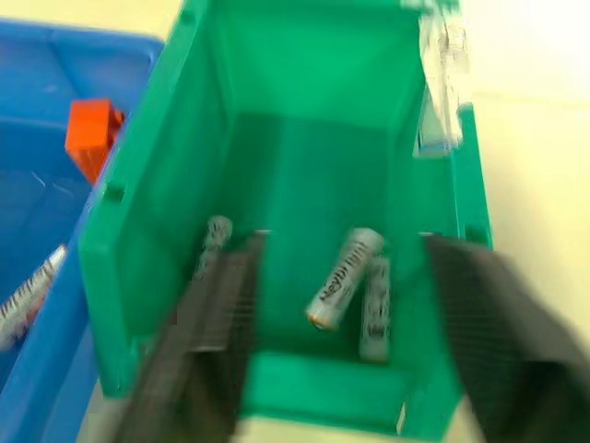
How far does the camera sit from pixel x=229, y=210? Reply in plain English.
The depth is 24.2 cm.
Give me the range from the camera to pixel x=463, y=144. Reply in plain English.
14.2 cm, roughly.
how much further back is pixel x=388, y=259 compared to pixel x=445, y=161
Reply in plain English.
Approximately 6.9 cm.
How much more distant than pixel x=391, y=405 is pixel x=354, y=287? Reply in plain English.
About 5.9 cm further away.
distance camera pixel x=175, y=41
Reply in plain English.
Roughly 17.4 cm from the viewpoint.
